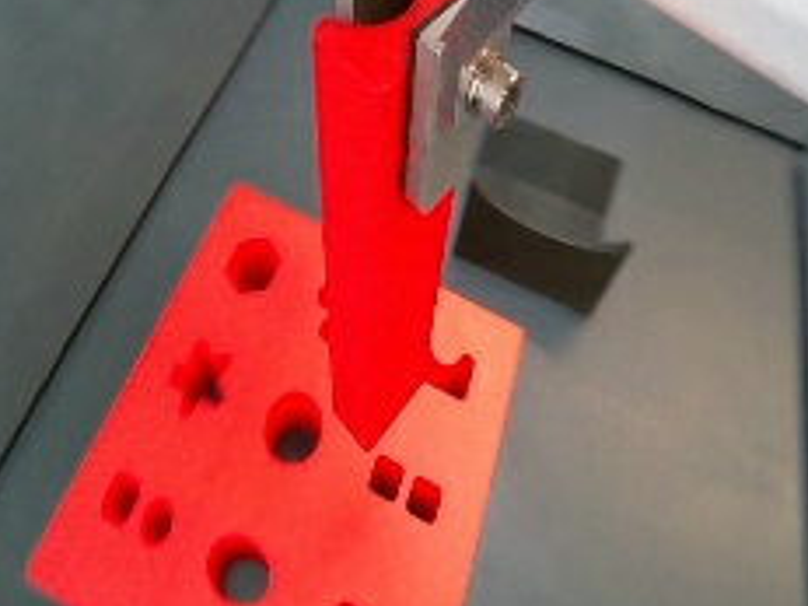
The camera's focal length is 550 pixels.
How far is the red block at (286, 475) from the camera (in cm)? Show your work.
True size ≈ 22.5 cm
Edges: (123, 391), (467, 569)
Size in the image = √((467 − 123)² + (569 − 391)²) = 387 px
Depth = focal length × true size ÷ size in the image = 550 × 22.5 ÷ 387 = 32.0 cm
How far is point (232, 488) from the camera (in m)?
0.323
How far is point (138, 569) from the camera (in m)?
0.302
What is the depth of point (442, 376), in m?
0.376
